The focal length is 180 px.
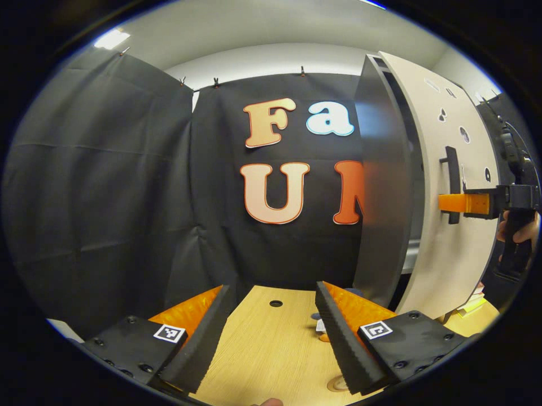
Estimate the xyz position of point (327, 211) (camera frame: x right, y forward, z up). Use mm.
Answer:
(244, 747, -40)

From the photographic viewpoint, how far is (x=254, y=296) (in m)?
0.707

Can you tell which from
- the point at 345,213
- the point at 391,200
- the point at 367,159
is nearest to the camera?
the point at 391,200

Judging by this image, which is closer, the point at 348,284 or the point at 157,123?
the point at 157,123

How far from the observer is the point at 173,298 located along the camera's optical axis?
2.091 ft

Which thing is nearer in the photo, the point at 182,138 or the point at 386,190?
the point at 386,190

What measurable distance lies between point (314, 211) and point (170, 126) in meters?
0.810

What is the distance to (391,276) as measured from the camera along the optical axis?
302mm

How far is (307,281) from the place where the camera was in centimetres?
78.9

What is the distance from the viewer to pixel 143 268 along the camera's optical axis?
53.9 centimetres

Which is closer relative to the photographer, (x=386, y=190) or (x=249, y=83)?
(x=386, y=190)

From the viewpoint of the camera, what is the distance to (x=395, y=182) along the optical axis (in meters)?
0.333

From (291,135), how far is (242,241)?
63.9cm

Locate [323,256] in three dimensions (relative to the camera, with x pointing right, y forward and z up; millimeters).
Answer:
(240, 761, -277)

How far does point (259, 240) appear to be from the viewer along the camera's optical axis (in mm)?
856

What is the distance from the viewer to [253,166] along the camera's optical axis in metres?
0.830

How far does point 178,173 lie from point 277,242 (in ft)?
1.929

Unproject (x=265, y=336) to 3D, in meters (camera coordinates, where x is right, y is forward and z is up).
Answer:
(-0.015, 0.433, -0.491)

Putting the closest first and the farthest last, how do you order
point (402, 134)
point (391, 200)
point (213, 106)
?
point (402, 134) → point (391, 200) → point (213, 106)

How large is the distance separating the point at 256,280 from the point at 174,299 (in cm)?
43.7

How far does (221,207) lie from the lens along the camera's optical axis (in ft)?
2.921

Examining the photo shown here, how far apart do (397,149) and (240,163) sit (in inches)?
27.44

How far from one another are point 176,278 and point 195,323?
2.566 feet
